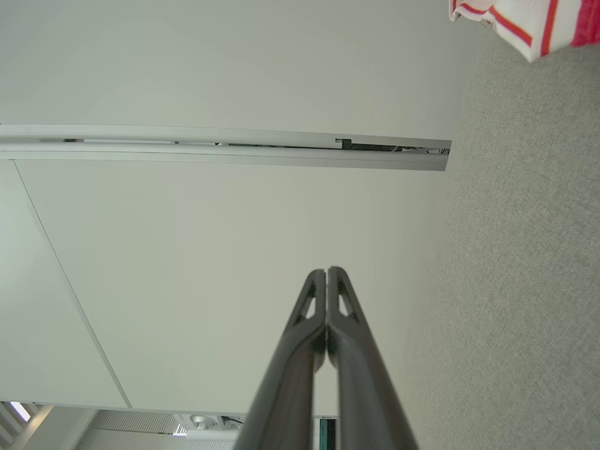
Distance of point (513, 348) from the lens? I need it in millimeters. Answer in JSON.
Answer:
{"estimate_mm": 203}
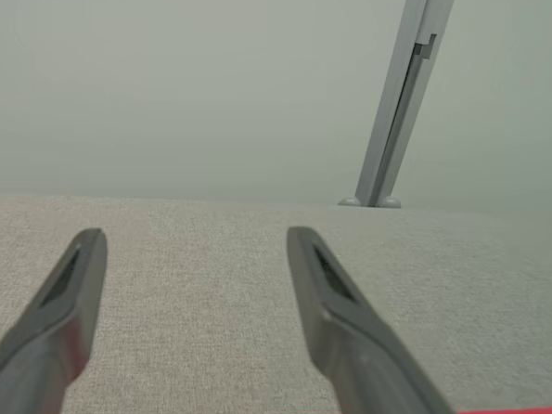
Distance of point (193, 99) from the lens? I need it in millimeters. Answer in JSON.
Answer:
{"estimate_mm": 661}
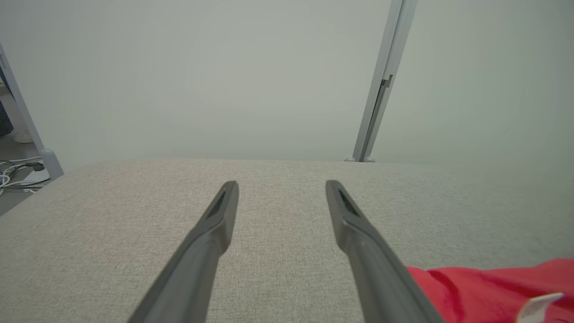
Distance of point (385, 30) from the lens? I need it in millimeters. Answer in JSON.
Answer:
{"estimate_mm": 567}
